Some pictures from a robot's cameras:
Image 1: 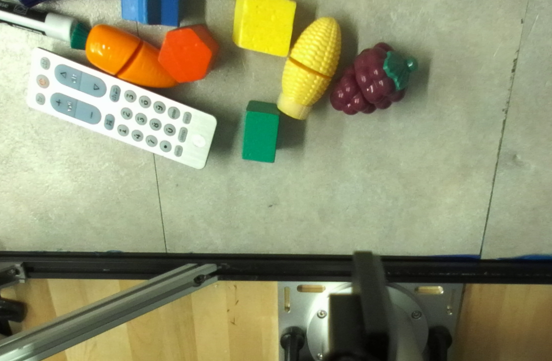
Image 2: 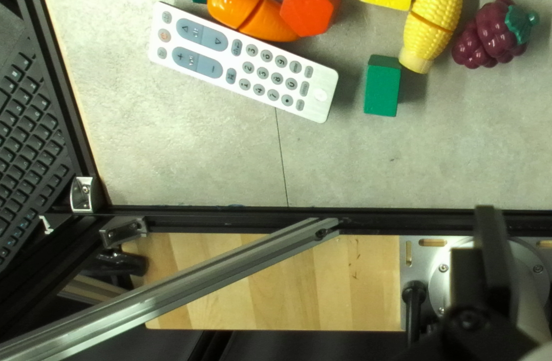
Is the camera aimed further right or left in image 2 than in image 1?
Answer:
left
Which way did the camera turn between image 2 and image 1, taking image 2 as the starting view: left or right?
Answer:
right
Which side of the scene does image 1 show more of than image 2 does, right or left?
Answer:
right
